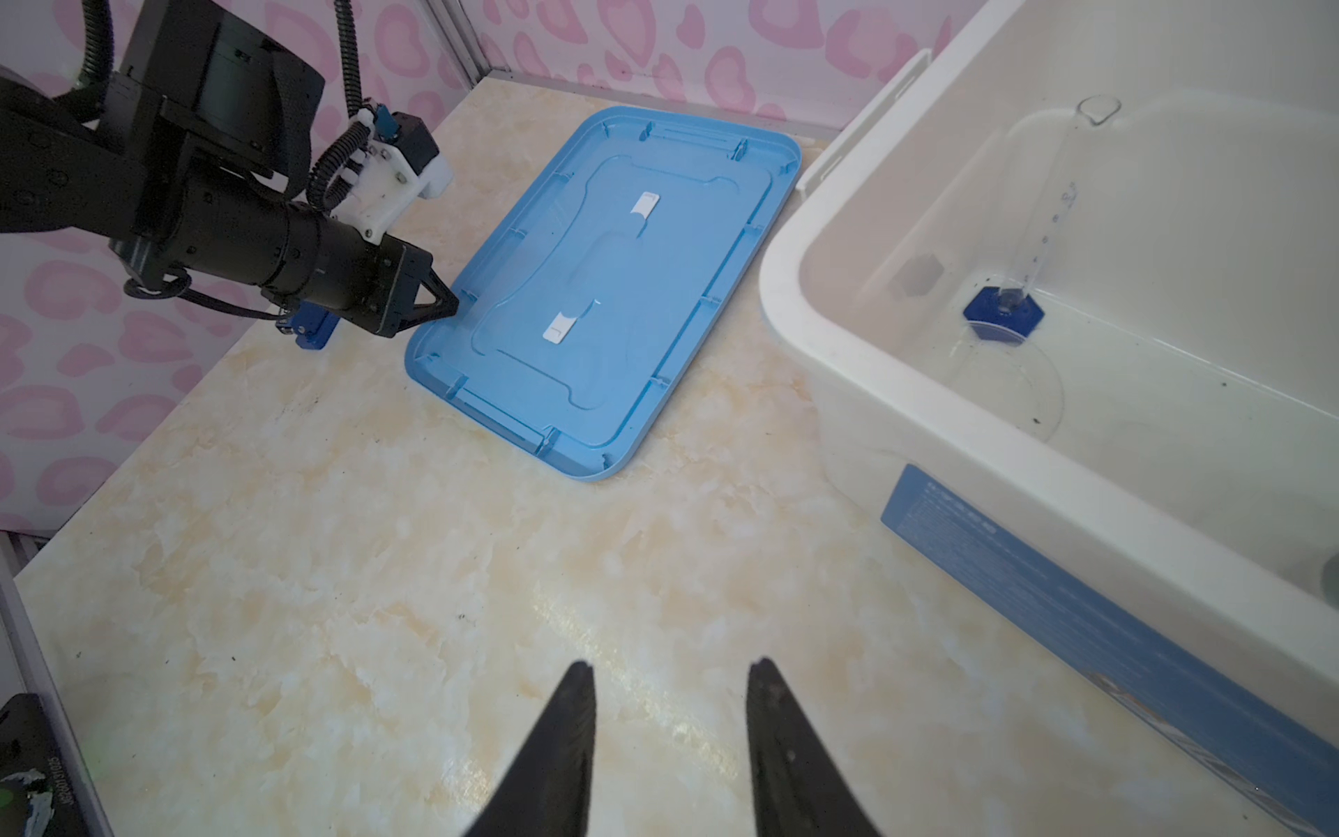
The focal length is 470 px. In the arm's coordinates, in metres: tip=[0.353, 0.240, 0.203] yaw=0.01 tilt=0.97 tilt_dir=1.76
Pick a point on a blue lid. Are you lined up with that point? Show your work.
Blue lid: pixel (597, 283)
Where the gripper would land if lowered vertically: (749, 684)
Offset right in the picture: about -0.104 m
Offset up in the picture: about 0.288 m
Picture right, in the arm's axes = (cos(yaw), sin(yaw)) = (cos(0.01), sin(0.01)) = (1.000, 0.010)
Picture up, in the arm's axes = (-sin(yaw), cos(yaw)) = (-0.010, 1.000)
Move = offset right * picture right + offset up * picture up = -0.104 * (1.000, 0.010) + 0.288 * (-0.010, 1.000) = (-0.107, 0.287) m
Target = tip + move = (0.353, 0.240) + (-0.107, 0.287) = (0.246, 0.527) m
Length of the move = sqrt((-0.107)^2 + 0.287^2) = 0.306 m
Lined up (within 0.02 m)? 0.306 >= 0.02, so no
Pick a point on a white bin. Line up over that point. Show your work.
White bin: pixel (1137, 440)
Where the gripper would land if lowered vertically: (749, 684)
Offset right in the picture: about 0.226 m
Offset up in the picture: about 0.111 m
Picture right, in the arm's axes = (cos(yaw), sin(yaw)) = (cos(0.01), sin(0.01)) = (1.000, 0.010)
Picture up, in the arm's axes = (-sin(yaw), cos(yaw)) = (-0.010, 1.000)
Move = offset right * picture right + offset up * picture up = 0.226 * (1.000, 0.010) + 0.111 * (-0.010, 1.000) = (0.225, 0.113) m
Target = tip + move = (0.353, 0.240) + (0.225, 0.113) = (0.578, 0.353) m
Length of the move = sqrt(0.225^2 + 0.113^2) = 0.252 m
Already lined up (within 0.02 m)? 0.252 >= 0.02, so no
